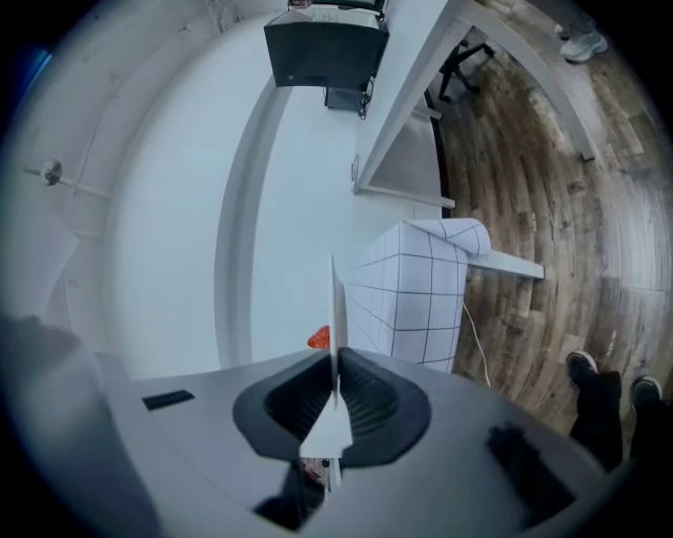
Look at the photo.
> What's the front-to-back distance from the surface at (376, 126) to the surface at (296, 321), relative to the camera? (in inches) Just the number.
16
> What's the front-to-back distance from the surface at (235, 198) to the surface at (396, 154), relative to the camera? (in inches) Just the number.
5
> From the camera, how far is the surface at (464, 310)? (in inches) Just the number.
33
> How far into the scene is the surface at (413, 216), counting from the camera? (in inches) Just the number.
38
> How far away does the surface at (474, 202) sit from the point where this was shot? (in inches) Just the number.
31
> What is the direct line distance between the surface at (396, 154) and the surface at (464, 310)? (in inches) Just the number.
45
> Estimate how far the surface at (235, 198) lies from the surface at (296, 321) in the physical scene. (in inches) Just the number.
33
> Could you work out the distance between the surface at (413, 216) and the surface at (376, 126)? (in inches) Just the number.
25
